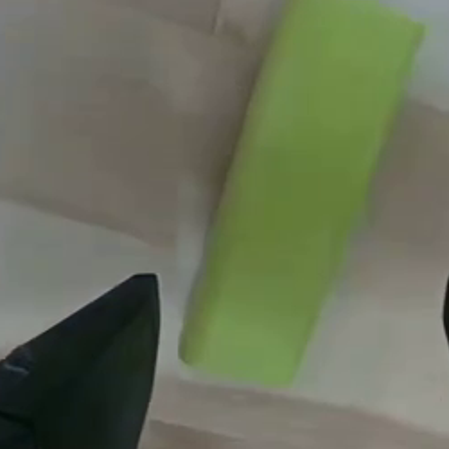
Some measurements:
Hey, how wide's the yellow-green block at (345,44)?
1 inch

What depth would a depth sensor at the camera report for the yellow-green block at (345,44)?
4 inches

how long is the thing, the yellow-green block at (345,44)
3 inches

